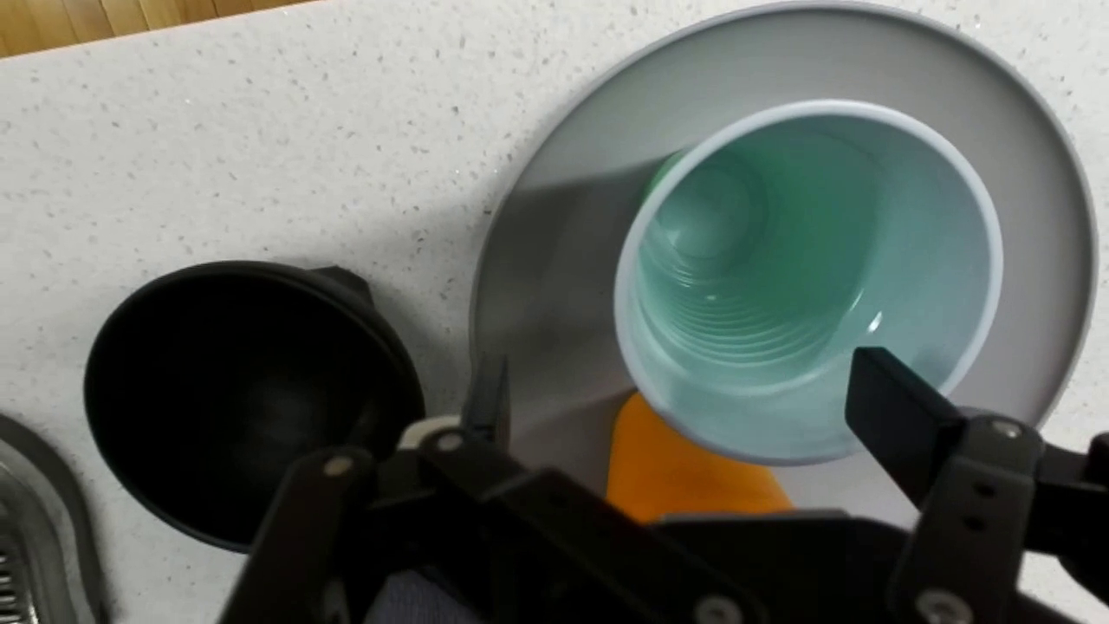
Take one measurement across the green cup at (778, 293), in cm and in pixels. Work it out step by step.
Actual size ≈ 9.2 cm
Endpoints: (635, 382), (976, 173)
Apparent size = √((976 - 635)² + (382 - 173)²) = 400 px
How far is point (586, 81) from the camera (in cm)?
25.1
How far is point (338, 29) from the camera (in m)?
0.24
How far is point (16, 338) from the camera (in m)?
0.29
